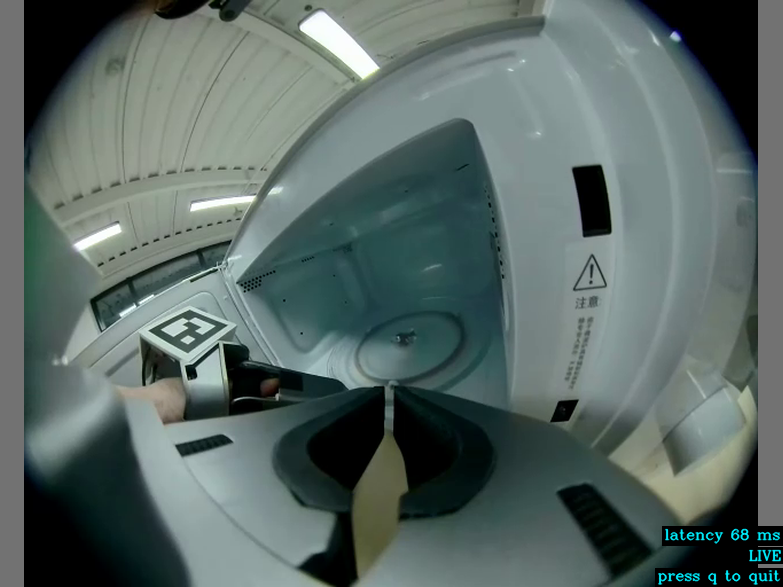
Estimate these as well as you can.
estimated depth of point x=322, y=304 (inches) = 12.6
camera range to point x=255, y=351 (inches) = 8.1
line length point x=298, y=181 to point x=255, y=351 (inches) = 9.4
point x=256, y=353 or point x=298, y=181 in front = point x=298, y=181
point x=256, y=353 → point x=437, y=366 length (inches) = 9.7
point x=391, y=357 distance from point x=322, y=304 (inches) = 6.5
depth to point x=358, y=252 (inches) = 15.2
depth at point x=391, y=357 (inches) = 9.7
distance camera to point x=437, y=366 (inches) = 7.8
